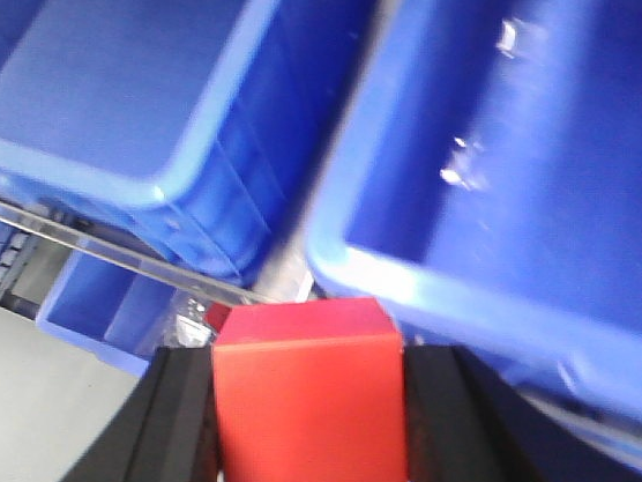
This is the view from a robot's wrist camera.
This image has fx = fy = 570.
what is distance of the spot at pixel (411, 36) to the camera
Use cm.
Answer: ~29.2 cm
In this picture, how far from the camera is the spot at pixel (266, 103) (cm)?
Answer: ~33.0 cm
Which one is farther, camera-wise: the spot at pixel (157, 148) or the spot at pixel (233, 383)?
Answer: the spot at pixel (157, 148)
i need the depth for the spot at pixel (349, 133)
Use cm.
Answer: ~28.9 cm
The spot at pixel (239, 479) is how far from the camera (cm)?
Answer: ~10.5 cm
